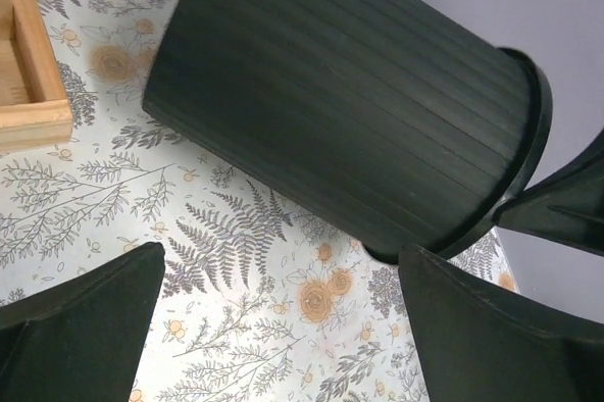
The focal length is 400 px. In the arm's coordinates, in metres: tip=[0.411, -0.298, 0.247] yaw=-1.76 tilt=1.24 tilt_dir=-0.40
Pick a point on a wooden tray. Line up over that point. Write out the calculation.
Wooden tray: pixel (13, 95)
Spot straight below the gripper: (137, 292)
Gap right in the image ≈ -0.116 m
Gap up in the image ≈ 0.151 m
Image right, in the arm's axes = (cos(yaw), sin(yaw)) = (cos(-1.76), sin(-1.76)) = (-0.188, -0.982)
Image up, in the arm's axes = (-sin(yaw), cos(yaw)) = (0.982, -0.188)
Move = gap right × image right + gap up × image up = -0.116 × (-0.188, -0.982) + 0.151 × (0.982, -0.188) = (0.170, 0.086) m
Target = tip + move = (0.411, -0.298) + (0.170, 0.086) = (0.581, -0.212) m
Length of the move = √(0.170² + 0.086²) = 0.191 m
Already lined up (within 0.02 m)? 0.191 ≥ 0.02, so no
